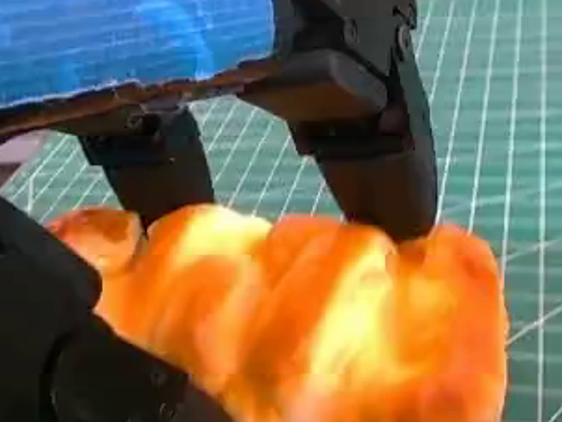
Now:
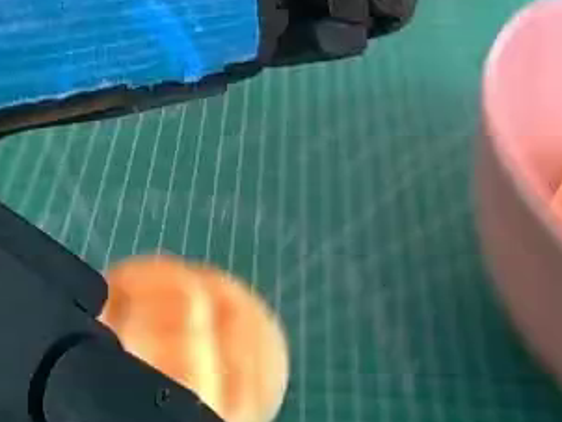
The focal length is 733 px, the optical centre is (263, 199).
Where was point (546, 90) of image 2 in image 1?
out of view
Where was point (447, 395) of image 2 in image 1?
out of view
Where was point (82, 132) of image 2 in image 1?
hidden
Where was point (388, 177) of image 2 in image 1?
out of view
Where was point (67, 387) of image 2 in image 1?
on the gripper
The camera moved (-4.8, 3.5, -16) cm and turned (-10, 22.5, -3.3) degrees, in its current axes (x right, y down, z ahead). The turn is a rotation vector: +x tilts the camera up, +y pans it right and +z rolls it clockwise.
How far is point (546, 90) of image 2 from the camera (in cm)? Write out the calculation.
Same point in image 1: out of view, so can't triangulate
Depth by eye ≈ 28.1 cm
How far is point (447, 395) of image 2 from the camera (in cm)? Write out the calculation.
Same point in image 1: out of view, so can't triangulate
Depth by eye ≈ 25.8 cm
